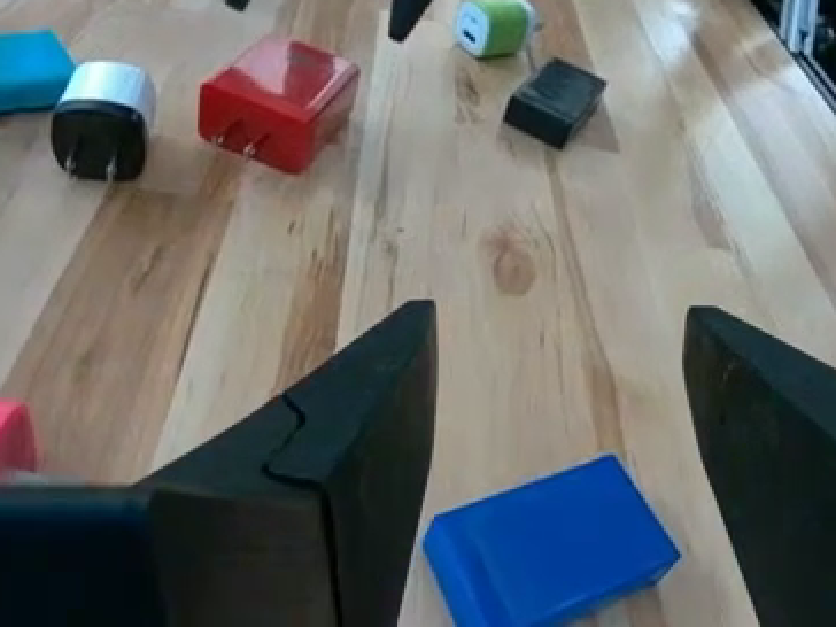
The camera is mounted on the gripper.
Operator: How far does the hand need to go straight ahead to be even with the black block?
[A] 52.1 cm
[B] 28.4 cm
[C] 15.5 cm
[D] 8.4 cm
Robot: [B] 28.4 cm
